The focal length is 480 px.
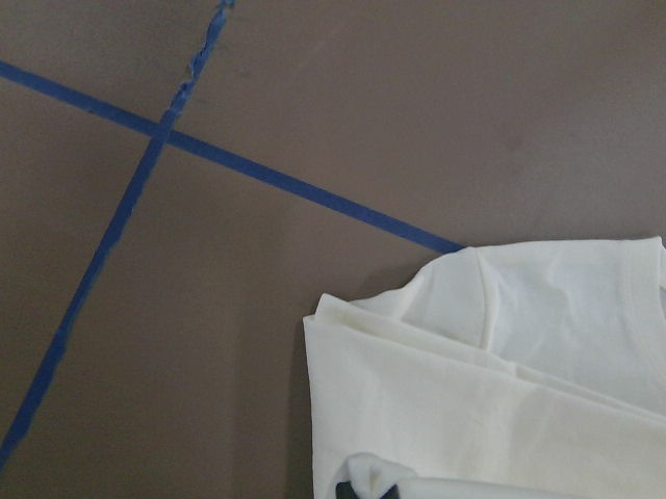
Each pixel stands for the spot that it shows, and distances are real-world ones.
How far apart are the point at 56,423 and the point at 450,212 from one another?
27.4 centimetres

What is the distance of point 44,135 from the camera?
311mm

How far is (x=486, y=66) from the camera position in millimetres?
347

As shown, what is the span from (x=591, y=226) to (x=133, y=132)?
313mm

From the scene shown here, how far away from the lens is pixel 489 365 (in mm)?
306

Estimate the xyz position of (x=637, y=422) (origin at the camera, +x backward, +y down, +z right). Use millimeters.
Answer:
(-307, 109, 194)

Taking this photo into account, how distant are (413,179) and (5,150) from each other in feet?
0.87

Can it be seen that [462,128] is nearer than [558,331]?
No

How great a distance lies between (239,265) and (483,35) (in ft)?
0.79

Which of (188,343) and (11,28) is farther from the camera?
(11,28)

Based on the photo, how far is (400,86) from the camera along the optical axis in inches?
13.30

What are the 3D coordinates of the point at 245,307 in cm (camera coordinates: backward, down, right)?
(-30.2, 3.4, -5.5)

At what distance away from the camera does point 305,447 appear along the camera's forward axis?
28.9cm

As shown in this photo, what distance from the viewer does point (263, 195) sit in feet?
1.04

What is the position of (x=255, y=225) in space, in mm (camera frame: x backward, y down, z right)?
(-311, -18, -50)

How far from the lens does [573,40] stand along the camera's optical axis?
14.06 inches

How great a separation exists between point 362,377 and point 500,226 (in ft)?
0.45

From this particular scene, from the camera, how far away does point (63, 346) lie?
0.29 metres

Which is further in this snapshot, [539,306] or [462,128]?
[462,128]

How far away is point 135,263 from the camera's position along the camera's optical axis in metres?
0.30

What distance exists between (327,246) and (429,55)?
0.518 feet
